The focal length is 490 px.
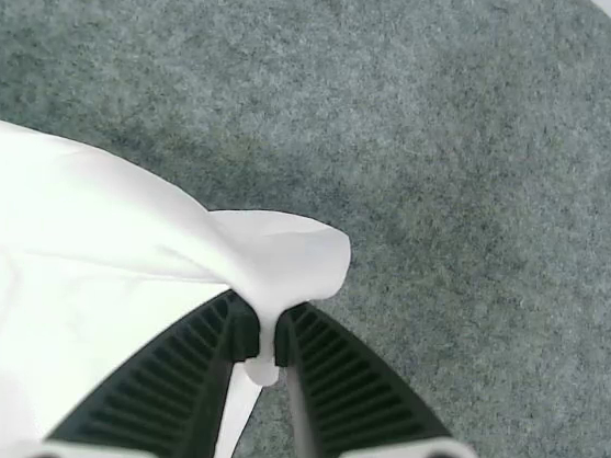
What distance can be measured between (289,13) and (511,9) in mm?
123

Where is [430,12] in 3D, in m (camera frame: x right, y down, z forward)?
(0.064, -0.111, 0.252)

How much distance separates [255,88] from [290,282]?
12.2 centimetres

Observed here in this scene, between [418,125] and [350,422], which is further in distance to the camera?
[418,125]

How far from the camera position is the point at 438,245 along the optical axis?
0.849 ft

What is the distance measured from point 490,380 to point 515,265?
0.208ft

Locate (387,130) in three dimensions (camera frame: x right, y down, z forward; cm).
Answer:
(4.1, -4.9, 24.8)

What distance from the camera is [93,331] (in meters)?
0.181

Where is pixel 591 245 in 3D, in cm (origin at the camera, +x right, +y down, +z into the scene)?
(16.3, 1.0, 28.6)

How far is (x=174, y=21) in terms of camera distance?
0.220 m

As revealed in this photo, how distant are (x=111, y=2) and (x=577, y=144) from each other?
25.1cm

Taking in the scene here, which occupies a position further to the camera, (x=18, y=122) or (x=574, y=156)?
(x=574, y=156)

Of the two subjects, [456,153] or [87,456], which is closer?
[87,456]

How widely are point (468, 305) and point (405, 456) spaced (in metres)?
0.202

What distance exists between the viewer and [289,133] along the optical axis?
9.28 inches

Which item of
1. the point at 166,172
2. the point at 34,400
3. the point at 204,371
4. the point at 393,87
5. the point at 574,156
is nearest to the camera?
the point at 204,371

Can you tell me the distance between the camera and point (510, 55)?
26.5 cm

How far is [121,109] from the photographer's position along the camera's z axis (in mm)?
215

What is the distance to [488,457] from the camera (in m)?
0.273

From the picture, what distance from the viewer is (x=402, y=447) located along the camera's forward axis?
7.9 cm

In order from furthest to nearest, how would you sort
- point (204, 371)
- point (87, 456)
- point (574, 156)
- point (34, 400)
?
point (574, 156) → point (34, 400) → point (204, 371) → point (87, 456)

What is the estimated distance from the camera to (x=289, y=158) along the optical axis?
23.6 centimetres

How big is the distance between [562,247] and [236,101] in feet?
0.642
